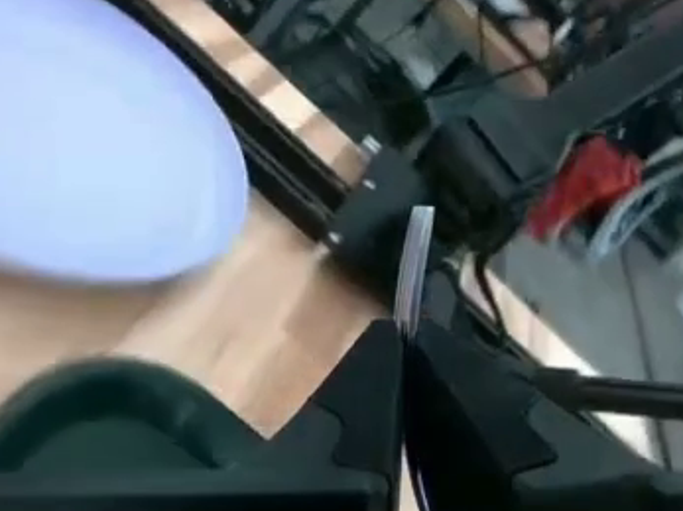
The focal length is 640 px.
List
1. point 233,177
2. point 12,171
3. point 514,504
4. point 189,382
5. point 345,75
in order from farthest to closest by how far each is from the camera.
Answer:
point 345,75, point 233,177, point 12,171, point 189,382, point 514,504

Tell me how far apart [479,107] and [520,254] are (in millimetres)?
2592

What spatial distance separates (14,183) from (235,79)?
0.239 metres

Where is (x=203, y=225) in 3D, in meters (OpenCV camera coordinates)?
(-0.083, -0.019, 0.384)

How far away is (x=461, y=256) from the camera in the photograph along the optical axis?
0.573m

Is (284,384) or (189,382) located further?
(284,384)

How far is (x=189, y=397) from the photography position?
0.998 feet

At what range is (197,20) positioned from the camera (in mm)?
591

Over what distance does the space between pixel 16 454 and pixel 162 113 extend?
255mm

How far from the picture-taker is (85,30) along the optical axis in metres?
0.426

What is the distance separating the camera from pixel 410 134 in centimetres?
264.3

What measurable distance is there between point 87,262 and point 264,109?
0.840ft

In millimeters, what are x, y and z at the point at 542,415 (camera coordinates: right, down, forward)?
(22, 18, 70)

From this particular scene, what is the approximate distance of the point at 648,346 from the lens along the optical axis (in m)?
3.425

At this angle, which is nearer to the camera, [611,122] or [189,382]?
[189,382]

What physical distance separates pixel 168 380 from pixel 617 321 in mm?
3396

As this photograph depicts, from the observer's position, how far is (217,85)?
0.514 m

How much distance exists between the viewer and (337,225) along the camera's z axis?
48.4 cm

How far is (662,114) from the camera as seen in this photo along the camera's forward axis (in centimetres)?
162.0

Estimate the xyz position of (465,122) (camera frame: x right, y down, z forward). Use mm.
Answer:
(88, -94, 449)

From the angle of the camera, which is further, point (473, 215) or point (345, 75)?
point (345, 75)

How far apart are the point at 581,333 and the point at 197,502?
3.074 metres

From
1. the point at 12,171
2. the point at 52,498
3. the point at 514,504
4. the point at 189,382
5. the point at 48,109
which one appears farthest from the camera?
the point at 48,109
